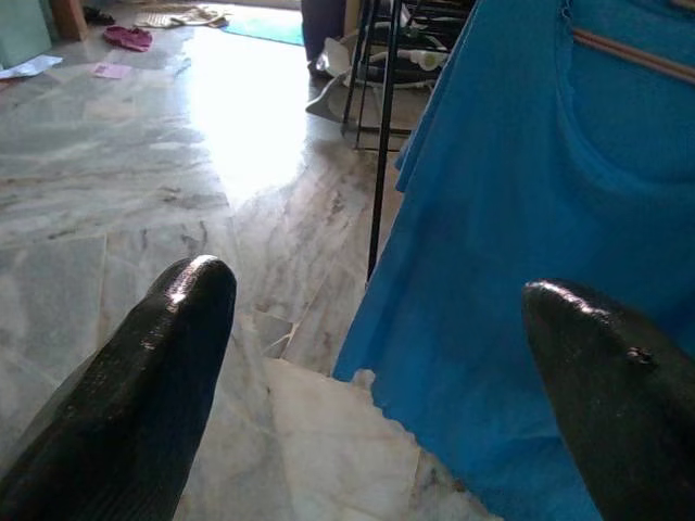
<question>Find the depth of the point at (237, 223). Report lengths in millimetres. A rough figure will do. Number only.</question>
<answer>1198</answer>
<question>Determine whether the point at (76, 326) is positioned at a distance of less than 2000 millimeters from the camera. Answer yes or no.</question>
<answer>Yes.</answer>
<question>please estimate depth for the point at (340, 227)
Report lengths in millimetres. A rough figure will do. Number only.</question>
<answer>1223</answer>
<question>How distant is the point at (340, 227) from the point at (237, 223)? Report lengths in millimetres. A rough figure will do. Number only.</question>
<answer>280</answer>
